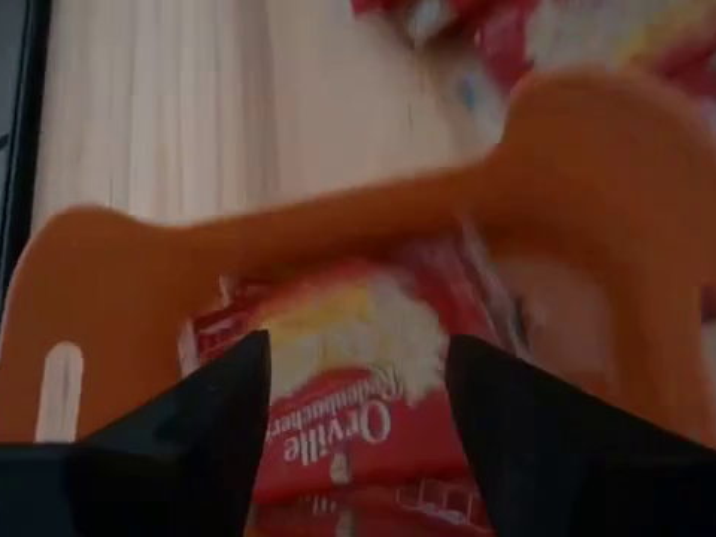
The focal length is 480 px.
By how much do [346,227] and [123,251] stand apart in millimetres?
117

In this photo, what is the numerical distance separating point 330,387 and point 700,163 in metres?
0.157

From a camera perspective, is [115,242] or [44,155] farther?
[44,155]

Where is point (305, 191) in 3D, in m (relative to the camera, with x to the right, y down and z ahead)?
(-0.034, -0.048, 0.304)

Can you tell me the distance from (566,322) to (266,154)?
0.697 ft

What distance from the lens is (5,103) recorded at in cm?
229.6

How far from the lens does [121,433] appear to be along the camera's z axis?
0.060 meters

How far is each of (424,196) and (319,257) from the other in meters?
0.067

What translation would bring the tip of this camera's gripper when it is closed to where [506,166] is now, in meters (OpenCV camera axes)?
(0.052, -0.058, 0.072)

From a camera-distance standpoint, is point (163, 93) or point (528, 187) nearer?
point (528, 187)

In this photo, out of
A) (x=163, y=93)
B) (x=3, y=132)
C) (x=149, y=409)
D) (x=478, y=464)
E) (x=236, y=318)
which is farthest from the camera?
(x=3, y=132)

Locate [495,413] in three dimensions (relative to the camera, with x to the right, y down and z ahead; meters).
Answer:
(0.023, 0.025, 0.083)

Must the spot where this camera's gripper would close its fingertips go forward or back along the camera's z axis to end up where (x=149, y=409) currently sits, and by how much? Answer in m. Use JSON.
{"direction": "back", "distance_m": 0.043}

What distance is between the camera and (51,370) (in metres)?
0.226

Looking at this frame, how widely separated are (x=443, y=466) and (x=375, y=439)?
0.099 feet

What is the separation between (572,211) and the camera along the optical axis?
198 mm

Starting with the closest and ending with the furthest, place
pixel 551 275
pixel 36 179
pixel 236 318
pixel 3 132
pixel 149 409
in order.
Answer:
pixel 149 409, pixel 551 275, pixel 236 318, pixel 36 179, pixel 3 132

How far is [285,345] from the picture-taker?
23.1 centimetres

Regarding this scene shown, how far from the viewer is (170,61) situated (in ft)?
1.295

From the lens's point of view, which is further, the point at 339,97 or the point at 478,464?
the point at 339,97

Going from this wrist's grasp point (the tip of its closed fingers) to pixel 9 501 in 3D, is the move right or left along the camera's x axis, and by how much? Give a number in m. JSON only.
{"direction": "left", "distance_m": 0.027}

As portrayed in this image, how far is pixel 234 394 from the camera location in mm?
73

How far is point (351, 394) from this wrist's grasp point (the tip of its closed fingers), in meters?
0.111

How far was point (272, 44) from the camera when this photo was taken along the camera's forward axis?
35.0 centimetres

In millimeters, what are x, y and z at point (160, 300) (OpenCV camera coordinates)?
(-113, 18, 268)

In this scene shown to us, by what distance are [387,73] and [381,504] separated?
24.1cm

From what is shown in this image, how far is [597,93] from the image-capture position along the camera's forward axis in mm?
134
